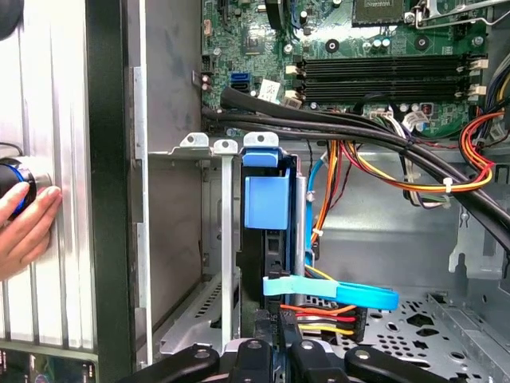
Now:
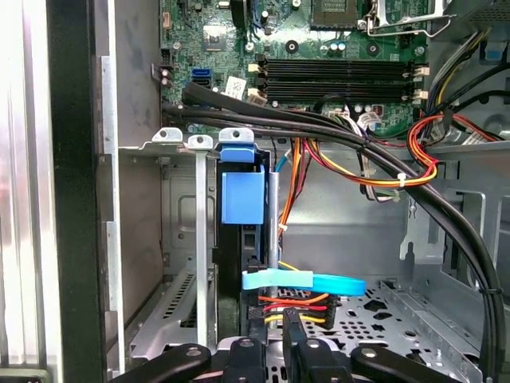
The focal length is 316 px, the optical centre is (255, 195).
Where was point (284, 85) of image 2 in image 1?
[323, 86]
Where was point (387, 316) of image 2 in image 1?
[433, 333]
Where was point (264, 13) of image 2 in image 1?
[303, 14]
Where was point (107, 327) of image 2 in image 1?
[138, 322]
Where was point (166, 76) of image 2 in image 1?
[206, 82]
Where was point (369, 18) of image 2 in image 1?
[418, 10]
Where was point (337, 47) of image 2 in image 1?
[381, 43]
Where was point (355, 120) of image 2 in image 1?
[400, 121]
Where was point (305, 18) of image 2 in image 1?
[347, 15]
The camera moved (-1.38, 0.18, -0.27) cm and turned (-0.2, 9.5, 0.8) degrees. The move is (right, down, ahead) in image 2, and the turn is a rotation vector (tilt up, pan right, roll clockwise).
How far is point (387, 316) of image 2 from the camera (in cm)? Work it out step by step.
Same point in image 1: (433, 333)
Lens distortion: small
With the camera's turn undone = (433, 333) rotated by (0.2, -9.5, -0.8) degrees = (371, 320)
Shift in x = 371 - 387 = -16 px
Pixels from centre = 371 - 255 = 116 px
Depth = (focal length × move right - pixels from centre × move ahead) / shift = (316 × (-1.38) - 116 × (-0.27)) / (-16) = (-436.08 - (-31.32)) / (-16) = -404.76 / (-16) = 25.3 cm
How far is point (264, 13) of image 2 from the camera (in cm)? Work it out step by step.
Same point in image 1: (303, 14)
Lens distortion: small
With the camera's turn undone = (303, 14) rotated by (0.2, -9.5, -0.8) degrees = (248, 14)
Shift in x = 248 - 264 = -16 px
Pixels from centre = 248 - 255 = -7 px
Depth = (focal length × move right - pixels from centre × move ahead) / shift = (316 × (-1.38) - (-7) × (-0.27)) / (-16) = (-436.08 - 1.89) / (-16) = -437.97 / (-16) = 27.4 cm
